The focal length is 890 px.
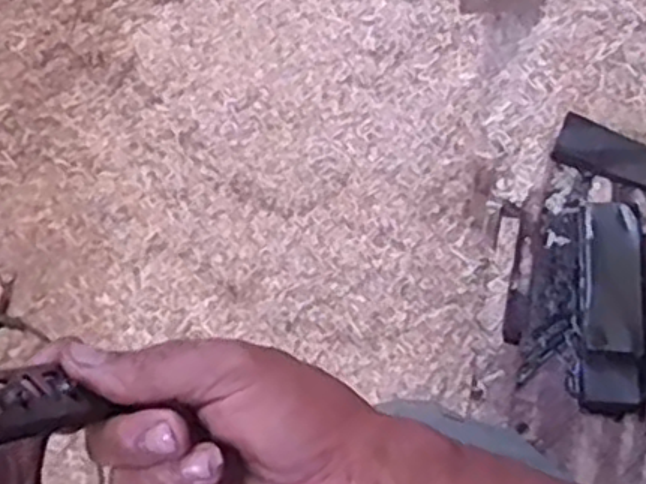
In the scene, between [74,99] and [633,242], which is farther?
[74,99]

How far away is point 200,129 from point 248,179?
141mm

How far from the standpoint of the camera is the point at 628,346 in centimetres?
77.2

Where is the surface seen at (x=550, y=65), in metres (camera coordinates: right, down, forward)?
(0.252, -0.196, 0.967)

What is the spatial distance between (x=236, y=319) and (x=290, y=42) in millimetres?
490

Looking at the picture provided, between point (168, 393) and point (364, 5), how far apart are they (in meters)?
1.103

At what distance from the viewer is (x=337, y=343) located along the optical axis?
4.887ft

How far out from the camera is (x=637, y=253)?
826 millimetres

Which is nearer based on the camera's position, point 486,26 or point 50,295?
point 486,26

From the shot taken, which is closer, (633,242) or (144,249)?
(633,242)

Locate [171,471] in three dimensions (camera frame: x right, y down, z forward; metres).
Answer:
(-0.059, 0.090, 0.356)

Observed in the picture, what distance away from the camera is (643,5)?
0.955m

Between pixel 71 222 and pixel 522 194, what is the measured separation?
1058mm

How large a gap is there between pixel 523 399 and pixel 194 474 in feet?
1.684

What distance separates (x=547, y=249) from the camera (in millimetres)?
882

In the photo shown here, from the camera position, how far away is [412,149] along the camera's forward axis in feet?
4.366

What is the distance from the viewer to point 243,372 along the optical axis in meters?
0.363

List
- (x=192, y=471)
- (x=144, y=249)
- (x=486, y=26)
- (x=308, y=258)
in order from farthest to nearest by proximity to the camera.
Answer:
(x=144, y=249) → (x=308, y=258) → (x=486, y=26) → (x=192, y=471)

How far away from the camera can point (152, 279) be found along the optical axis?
1650mm

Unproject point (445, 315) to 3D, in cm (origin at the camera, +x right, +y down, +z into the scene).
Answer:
(19.5, 11.6, 139.5)

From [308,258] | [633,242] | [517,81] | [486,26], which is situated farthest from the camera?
[308,258]

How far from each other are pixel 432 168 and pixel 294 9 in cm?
39.1

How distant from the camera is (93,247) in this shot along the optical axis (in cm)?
171.2
